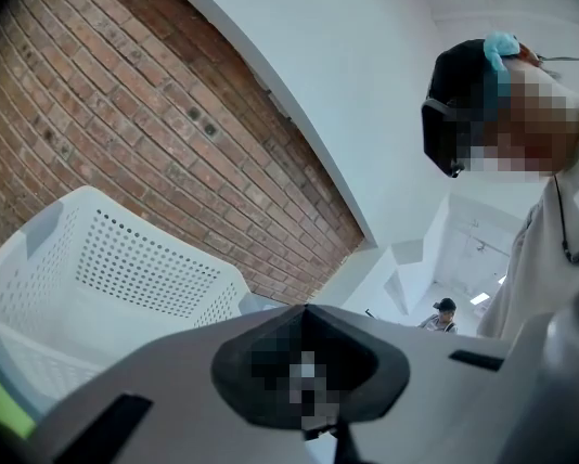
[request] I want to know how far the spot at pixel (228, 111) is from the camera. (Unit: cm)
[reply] Close to 43.5 cm.
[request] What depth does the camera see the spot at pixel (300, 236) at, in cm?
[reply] That's 80.3 cm.
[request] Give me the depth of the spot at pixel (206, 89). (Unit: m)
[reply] Estimated at 0.374 m.
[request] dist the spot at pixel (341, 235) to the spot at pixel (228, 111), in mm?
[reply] The distance is about 831 mm.
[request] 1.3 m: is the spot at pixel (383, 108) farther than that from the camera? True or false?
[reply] False.
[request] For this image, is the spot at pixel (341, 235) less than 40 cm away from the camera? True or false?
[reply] False.
